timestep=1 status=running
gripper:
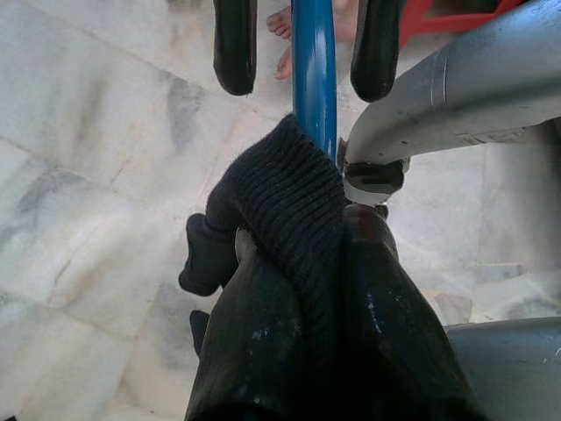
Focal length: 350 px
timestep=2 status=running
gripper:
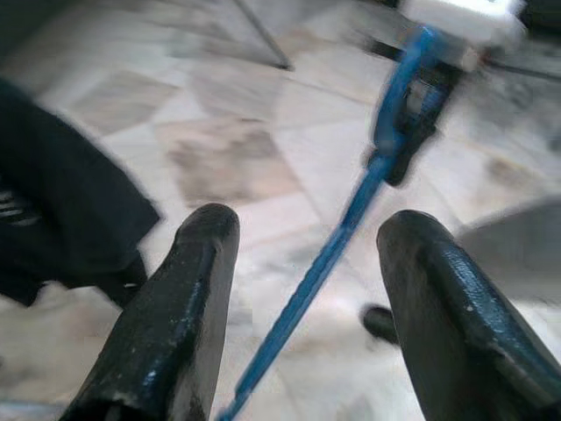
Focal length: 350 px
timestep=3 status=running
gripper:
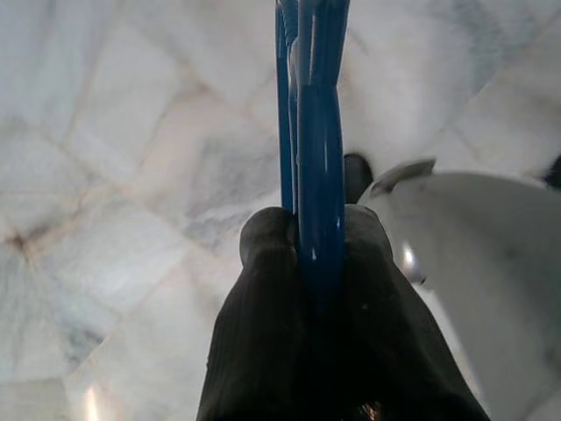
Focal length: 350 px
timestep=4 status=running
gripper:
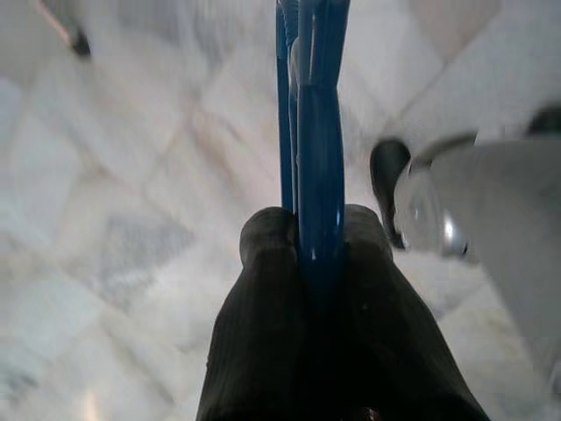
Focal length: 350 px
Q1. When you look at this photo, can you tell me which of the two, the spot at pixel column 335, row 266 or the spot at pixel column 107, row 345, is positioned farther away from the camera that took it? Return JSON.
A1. {"answer": "spot at pixel column 107, row 345"}

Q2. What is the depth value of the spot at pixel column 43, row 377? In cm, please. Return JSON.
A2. {"answer_cm": 83.0}

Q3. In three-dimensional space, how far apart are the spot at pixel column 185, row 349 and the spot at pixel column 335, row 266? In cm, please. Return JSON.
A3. {"answer_cm": 75.0}

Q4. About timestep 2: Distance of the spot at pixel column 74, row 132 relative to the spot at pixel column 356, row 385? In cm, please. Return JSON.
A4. {"answer_cm": 71.8}

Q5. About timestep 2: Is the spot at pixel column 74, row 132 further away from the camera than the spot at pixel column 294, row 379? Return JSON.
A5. {"answer": false}

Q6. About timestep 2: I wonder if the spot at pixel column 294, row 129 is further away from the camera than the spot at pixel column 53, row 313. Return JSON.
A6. {"answer": true}

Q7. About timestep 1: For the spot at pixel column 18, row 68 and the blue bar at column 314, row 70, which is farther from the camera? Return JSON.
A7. {"answer": "spot at pixel column 18, row 68"}

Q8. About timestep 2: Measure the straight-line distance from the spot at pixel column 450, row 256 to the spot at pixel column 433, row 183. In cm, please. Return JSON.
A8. {"answer_cm": 97.5}

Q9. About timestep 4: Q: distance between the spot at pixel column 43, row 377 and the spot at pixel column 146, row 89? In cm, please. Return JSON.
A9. {"answer_cm": 72.2}

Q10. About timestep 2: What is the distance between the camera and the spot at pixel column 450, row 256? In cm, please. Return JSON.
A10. {"answer_cm": 7.2}

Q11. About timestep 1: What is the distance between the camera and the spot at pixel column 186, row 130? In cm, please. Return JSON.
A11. {"answer_cm": 81.9}

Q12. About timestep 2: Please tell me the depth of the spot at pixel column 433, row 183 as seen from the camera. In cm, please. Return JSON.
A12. {"answer_cm": 96.3}

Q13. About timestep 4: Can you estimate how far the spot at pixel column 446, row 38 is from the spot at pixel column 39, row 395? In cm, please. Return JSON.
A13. {"answer_cm": 114.3}

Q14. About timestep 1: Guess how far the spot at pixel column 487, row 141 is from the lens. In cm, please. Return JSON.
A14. {"answer_cm": 31.2}

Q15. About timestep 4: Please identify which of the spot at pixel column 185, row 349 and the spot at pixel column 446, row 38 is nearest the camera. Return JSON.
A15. {"answer": "spot at pixel column 446, row 38"}

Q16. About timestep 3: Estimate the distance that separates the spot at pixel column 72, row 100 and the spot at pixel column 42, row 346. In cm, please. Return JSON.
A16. {"answer_cm": 52.4}

